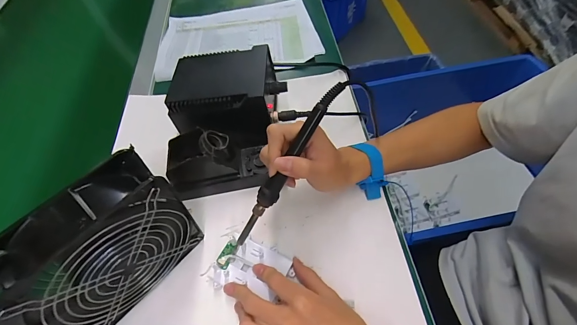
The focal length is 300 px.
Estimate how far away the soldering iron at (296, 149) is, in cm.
30.7
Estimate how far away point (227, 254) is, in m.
0.347
